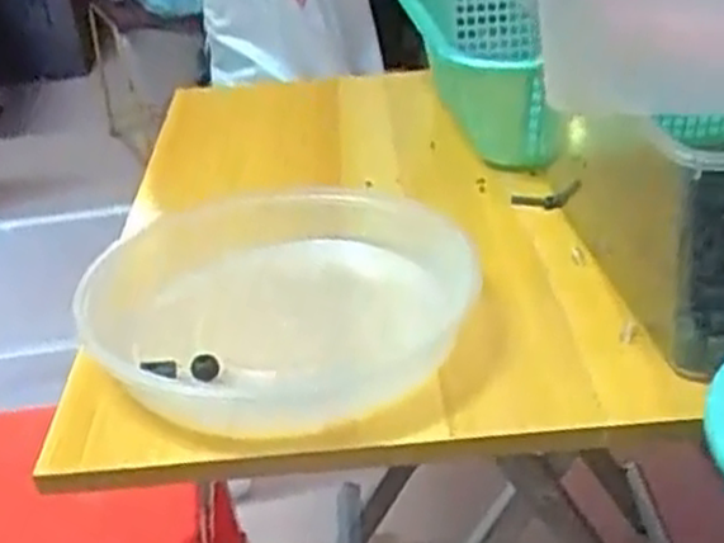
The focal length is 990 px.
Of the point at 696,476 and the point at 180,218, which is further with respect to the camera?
the point at 696,476

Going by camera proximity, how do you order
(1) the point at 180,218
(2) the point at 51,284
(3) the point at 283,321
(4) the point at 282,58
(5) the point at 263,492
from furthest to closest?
1. (4) the point at 282,58
2. (2) the point at 51,284
3. (5) the point at 263,492
4. (1) the point at 180,218
5. (3) the point at 283,321

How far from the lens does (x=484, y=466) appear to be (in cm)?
103.0

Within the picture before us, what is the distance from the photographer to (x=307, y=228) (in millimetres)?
706

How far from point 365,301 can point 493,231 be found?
15.9 centimetres

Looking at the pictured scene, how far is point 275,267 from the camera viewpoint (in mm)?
693

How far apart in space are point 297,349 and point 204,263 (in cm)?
15.6

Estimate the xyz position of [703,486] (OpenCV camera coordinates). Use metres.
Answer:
(0.343, 0.216, 0.984)

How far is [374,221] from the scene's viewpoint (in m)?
0.685

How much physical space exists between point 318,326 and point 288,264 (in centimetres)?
8.4

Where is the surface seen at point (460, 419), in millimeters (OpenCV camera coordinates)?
(52, 77, 516)

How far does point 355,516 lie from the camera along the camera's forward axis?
108.7 cm

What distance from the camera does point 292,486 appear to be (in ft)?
3.833

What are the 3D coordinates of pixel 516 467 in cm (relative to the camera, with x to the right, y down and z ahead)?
(11.4, 14.4, 72.6)

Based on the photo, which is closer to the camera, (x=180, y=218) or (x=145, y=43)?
(x=180, y=218)

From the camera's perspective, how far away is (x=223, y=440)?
1.692 feet

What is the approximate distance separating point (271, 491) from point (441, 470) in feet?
0.785

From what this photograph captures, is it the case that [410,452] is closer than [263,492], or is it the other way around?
[410,452]

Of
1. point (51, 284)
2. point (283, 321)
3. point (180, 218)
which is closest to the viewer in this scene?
point (283, 321)

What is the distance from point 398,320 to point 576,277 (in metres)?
0.140

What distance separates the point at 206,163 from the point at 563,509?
1.792 feet

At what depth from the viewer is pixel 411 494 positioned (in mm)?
1083

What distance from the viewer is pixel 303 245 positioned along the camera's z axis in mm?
700
